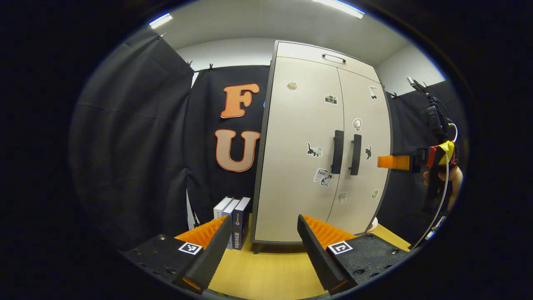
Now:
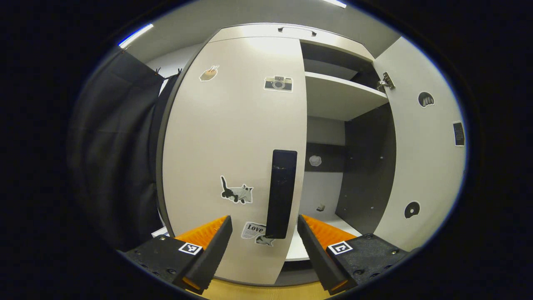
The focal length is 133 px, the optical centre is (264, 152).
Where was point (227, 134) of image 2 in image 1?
[311, 123]
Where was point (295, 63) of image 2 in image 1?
[336, 88]
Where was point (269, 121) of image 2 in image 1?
[328, 118]
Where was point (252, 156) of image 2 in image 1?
[322, 134]
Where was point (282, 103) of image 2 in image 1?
[333, 114]
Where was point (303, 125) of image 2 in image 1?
[342, 121]
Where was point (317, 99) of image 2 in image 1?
hidden
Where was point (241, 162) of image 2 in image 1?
[318, 136]
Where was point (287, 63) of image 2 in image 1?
[333, 87]
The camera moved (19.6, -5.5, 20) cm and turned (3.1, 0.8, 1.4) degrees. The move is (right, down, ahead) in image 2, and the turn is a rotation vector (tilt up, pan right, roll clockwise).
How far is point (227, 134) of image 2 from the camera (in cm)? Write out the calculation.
In image 1: (311, 123)
Lens distortion: too large to triangulate
Depth by eye: about 20.1 cm
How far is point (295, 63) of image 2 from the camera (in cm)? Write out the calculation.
In image 1: (336, 88)
Lens distortion: too large to triangulate
Depth by eye: about 20.8 cm
